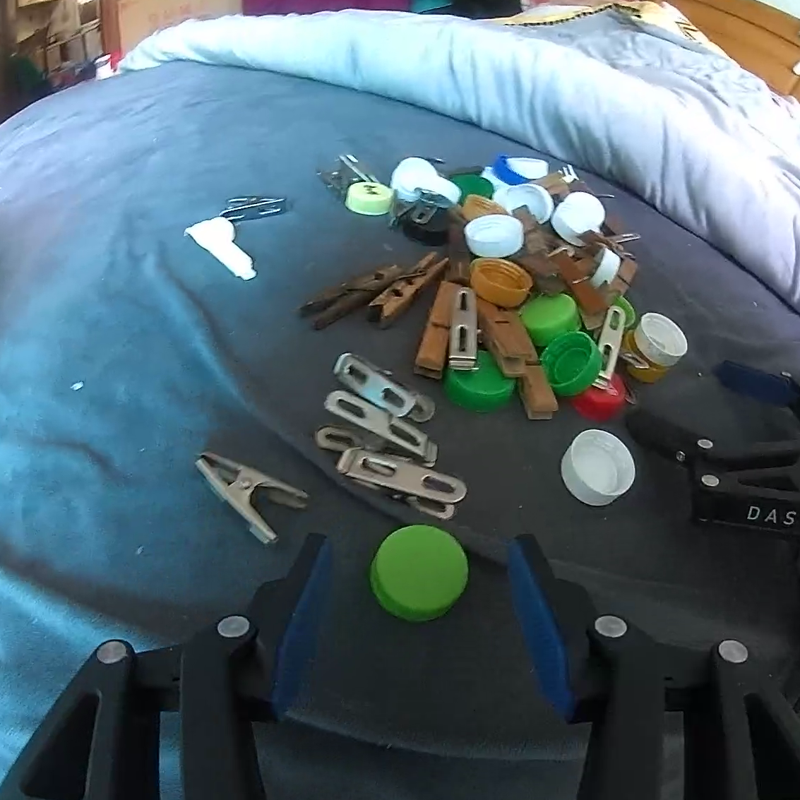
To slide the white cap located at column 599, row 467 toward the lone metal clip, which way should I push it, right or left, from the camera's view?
left
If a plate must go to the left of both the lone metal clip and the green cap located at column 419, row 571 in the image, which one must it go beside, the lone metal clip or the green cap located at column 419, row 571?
the lone metal clip
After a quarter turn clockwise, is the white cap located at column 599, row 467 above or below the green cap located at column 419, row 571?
below
